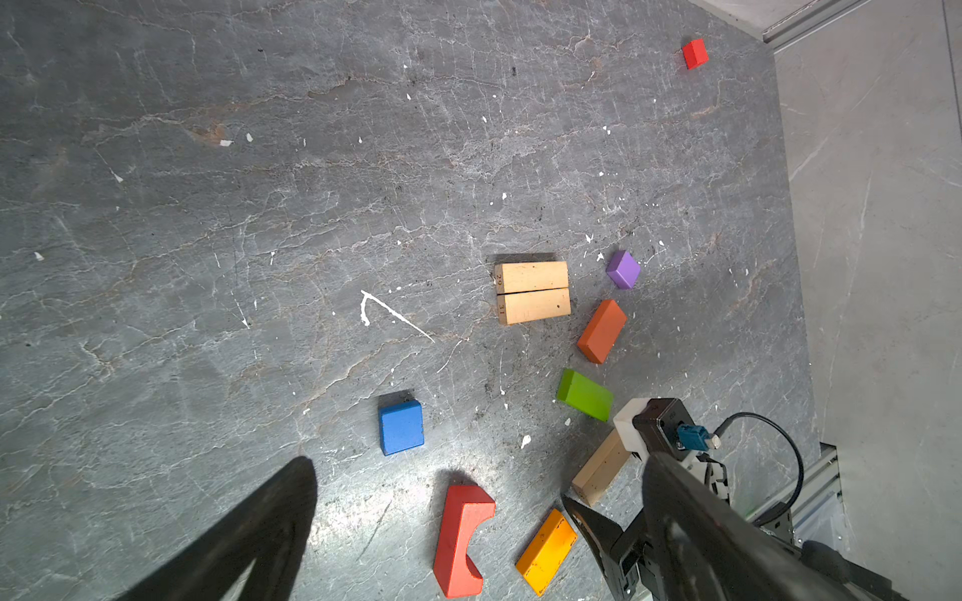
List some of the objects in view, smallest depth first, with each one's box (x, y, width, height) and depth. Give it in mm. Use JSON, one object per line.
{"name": "blue block", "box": [379, 400, 45, 56], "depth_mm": 250}
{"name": "red arch block", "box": [433, 485, 63, 114], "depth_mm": 254}
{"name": "yellow-orange block", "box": [516, 509, 61, 88], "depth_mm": 302}
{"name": "natural wooden block", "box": [498, 288, 73, 37], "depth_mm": 308}
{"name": "natural wooden block", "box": [495, 261, 74, 33], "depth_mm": 309}
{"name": "green block", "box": [557, 369, 56, 53], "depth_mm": 328}
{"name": "orange-red rectangular block", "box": [577, 299, 50, 65], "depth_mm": 349}
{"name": "purple block", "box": [606, 250, 35, 39], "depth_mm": 371}
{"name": "small red block", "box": [683, 39, 26, 31], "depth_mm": 473}

